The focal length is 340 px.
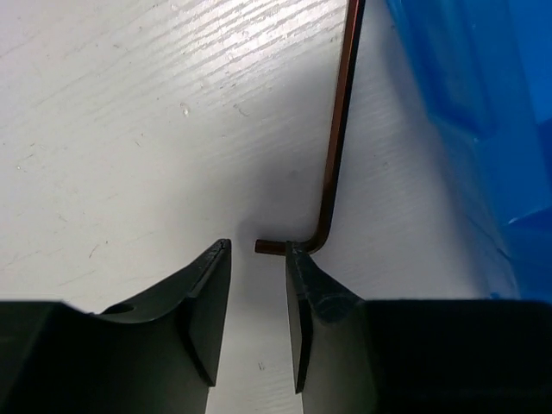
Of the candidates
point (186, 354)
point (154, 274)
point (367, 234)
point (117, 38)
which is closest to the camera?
point (186, 354)

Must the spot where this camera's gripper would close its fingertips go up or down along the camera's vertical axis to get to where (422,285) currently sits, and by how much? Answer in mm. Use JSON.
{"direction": "down", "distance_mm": 21}

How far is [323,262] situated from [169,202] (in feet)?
0.266

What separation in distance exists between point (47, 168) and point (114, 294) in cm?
7.5

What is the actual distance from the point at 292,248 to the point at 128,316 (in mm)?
74

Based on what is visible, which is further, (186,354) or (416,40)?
(416,40)

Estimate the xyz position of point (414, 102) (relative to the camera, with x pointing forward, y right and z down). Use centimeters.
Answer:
(13.5, 5.8, -4.3)

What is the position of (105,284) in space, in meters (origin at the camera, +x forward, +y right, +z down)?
(0.186, -0.091, 0.041)

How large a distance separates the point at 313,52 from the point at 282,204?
66 mm

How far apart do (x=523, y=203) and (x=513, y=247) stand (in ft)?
0.042

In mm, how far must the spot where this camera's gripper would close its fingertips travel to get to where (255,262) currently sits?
25

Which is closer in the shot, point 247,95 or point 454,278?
point 247,95

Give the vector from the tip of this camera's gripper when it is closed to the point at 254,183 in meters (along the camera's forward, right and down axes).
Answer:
(0.006, -0.002, -0.029)

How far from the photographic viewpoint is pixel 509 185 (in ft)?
0.302

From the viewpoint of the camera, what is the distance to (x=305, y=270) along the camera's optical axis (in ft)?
0.347

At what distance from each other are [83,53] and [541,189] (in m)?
0.169

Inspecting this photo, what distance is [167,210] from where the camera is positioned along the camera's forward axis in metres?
0.164

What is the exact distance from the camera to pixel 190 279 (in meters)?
0.097

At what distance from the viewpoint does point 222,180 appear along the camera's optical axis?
156 millimetres

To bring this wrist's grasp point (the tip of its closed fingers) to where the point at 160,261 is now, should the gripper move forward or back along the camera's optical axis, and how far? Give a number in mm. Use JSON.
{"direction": "forward", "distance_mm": 28}

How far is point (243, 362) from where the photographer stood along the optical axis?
202 mm

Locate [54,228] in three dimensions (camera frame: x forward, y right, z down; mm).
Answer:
(174, -112, 9)

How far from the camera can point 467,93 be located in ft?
0.283

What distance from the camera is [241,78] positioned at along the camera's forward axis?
0.137 meters

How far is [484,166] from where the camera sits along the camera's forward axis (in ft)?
0.298

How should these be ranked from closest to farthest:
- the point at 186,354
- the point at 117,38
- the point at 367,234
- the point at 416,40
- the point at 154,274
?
the point at 186,354 < the point at 416,40 < the point at 117,38 < the point at 367,234 < the point at 154,274

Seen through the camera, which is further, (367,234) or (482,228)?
(367,234)
